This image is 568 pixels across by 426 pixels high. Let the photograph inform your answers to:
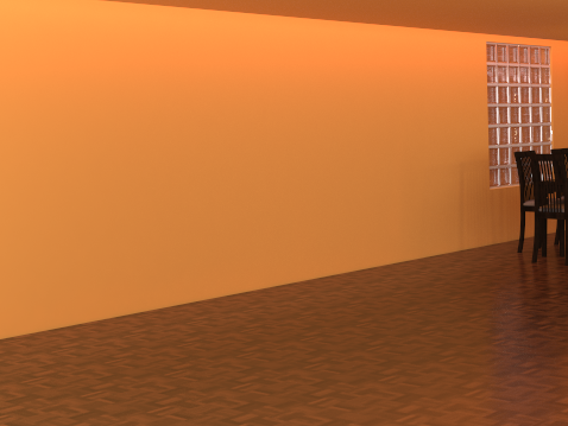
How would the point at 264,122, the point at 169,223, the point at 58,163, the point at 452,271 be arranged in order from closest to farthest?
the point at 58,163
the point at 169,223
the point at 264,122
the point at 452,271

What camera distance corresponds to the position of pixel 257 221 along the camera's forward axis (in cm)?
684

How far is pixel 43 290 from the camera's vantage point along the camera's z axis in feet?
18.8

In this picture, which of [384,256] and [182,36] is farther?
[384,256]

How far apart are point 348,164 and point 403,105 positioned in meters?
0.78

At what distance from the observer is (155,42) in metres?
6.20

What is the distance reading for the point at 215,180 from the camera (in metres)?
6.57

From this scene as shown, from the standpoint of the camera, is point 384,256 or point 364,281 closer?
point 364,281

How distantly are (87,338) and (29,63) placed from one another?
4.82 feet

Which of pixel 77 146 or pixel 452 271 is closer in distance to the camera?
pixel 77 146

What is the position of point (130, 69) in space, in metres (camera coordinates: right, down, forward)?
(-0.87, -0.82, 6.08)

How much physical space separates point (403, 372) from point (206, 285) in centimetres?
235

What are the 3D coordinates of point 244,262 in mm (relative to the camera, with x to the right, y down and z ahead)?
(-249, 316, 6769)

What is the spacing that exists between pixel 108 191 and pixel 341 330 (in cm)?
159

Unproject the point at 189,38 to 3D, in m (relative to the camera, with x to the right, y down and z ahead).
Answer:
(-0.57, -1.05, 6.38)

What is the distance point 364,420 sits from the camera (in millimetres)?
3729

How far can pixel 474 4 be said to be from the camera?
19.4 ft

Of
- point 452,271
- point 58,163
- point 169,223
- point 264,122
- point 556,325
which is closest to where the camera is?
point 556,325

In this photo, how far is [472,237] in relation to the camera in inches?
339

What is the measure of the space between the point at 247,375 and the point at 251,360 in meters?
0.30

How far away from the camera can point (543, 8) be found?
6.23 metres

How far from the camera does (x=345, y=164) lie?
7.44 meters

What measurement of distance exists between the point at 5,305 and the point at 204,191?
147cm
